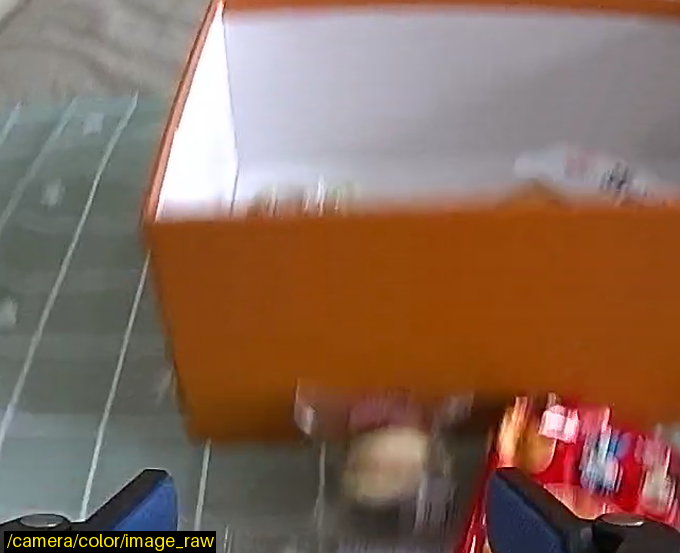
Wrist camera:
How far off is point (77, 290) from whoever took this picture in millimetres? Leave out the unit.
390

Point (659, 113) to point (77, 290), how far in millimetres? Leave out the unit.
347

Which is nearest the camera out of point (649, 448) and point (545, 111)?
point (649, 448)

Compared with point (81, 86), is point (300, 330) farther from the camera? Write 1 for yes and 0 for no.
0

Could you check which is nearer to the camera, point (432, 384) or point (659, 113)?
point (432, 384)

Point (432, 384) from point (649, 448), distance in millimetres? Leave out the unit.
90

